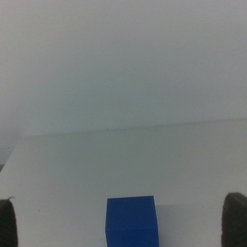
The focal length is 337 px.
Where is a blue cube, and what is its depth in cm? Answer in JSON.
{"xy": [131, 229], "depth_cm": 30.8}
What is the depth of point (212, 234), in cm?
36.9
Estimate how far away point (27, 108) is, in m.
0.618
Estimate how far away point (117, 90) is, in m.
0.599
